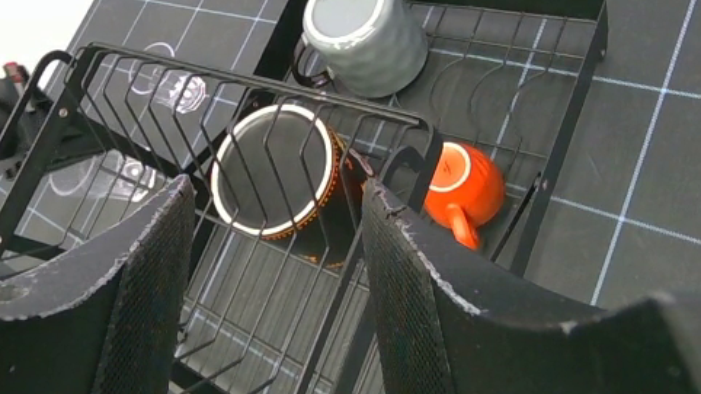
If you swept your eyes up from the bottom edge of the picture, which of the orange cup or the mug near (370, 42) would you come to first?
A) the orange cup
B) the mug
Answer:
A
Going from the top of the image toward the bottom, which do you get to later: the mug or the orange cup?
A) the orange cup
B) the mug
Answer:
A
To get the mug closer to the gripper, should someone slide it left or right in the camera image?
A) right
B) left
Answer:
B
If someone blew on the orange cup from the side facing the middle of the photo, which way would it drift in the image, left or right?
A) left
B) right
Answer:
B
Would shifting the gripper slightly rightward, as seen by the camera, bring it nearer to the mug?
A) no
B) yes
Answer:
B
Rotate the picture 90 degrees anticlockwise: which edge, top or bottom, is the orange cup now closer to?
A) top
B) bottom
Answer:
A
